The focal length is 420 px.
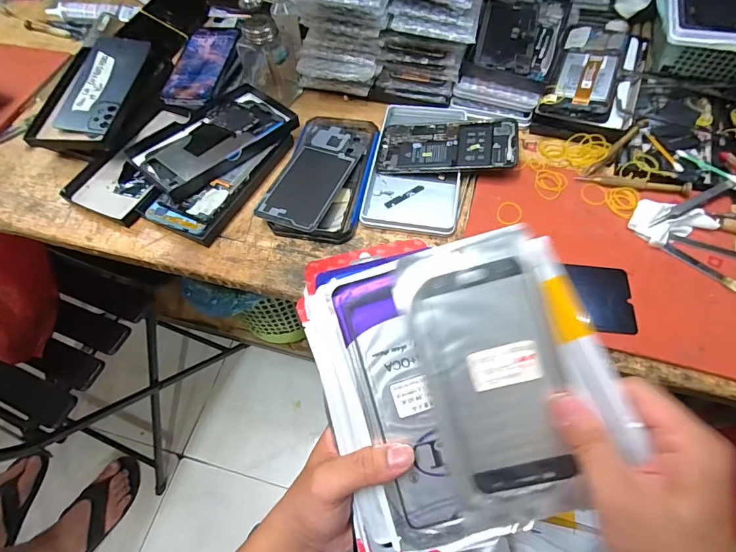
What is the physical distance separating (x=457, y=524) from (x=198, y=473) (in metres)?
0.876

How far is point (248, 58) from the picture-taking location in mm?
504

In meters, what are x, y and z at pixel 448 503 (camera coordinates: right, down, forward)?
(0.054, 0.153, 0.280)

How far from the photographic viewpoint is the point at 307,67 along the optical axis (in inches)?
19.12

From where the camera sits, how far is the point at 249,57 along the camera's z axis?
0.504 metres

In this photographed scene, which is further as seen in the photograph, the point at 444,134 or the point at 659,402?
the point at 444,134

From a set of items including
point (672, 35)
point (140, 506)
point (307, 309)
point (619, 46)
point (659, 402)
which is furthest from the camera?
point (140, 506)

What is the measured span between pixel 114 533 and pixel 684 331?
1116 mm

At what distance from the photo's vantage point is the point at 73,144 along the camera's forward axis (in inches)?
19.43

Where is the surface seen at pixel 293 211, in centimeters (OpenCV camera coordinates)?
(-7.8, -6.8, 43.4)

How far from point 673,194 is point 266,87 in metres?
0.480

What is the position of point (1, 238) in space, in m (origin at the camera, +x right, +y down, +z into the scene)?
(-0.507, -0.052, 0.575)

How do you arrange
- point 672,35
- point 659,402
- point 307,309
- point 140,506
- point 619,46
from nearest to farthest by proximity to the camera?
point 659,402
point 307,309
point 672,35
point 619,46
point 140,506

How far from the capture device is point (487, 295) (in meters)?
0.282

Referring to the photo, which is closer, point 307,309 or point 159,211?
point 307,309

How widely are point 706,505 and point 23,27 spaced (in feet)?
3.121

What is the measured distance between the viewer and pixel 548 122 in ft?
1.567

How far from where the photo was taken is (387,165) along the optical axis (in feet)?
1.564

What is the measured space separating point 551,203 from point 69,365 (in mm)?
728

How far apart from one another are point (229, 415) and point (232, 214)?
766mm

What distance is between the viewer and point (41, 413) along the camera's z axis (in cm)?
61.6

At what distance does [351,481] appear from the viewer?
0.885ft

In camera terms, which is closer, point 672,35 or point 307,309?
point 307,309
